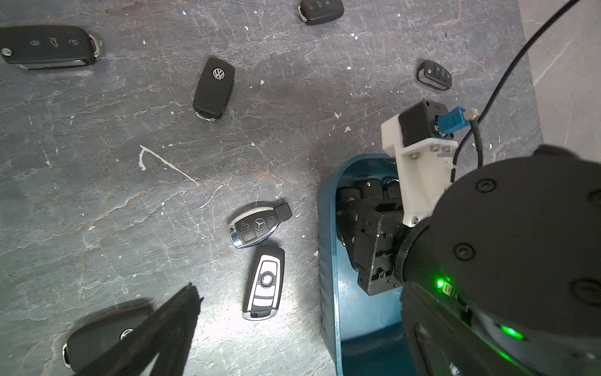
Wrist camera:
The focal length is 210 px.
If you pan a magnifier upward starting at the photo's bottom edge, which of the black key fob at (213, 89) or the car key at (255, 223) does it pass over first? the car key
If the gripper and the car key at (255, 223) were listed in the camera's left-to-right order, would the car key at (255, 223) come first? yes
